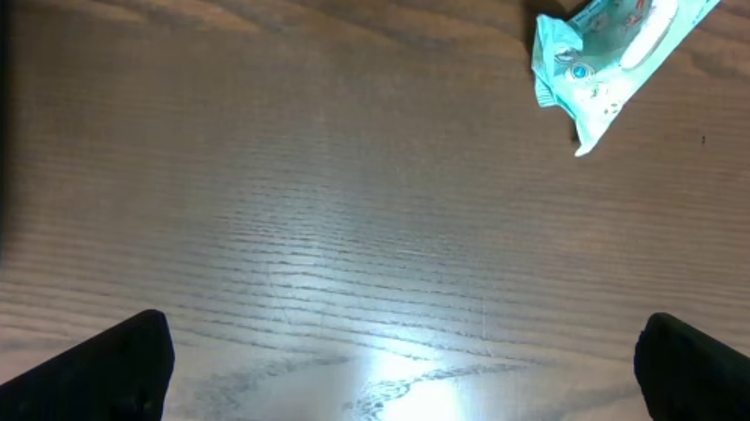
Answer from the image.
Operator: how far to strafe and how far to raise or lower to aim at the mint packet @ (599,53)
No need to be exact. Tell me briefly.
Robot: Correction is 10 centimetres right and 2 centimetres up.
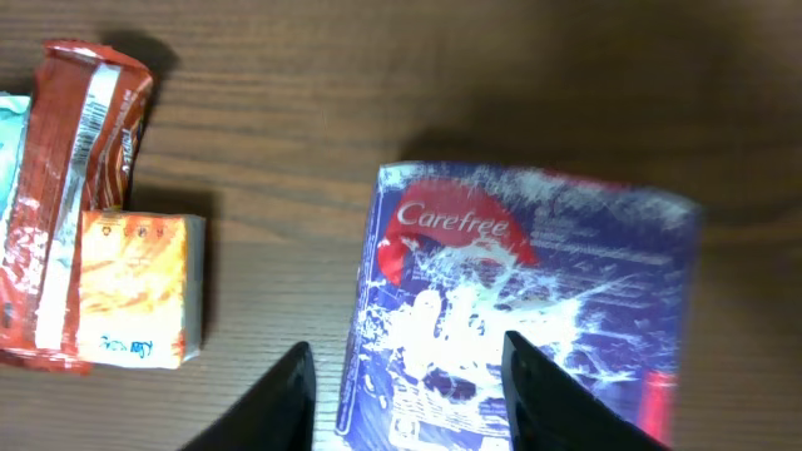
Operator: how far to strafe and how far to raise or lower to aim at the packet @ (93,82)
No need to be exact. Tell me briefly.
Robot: Correction is 15 centimetres left and 5 centimetres up.
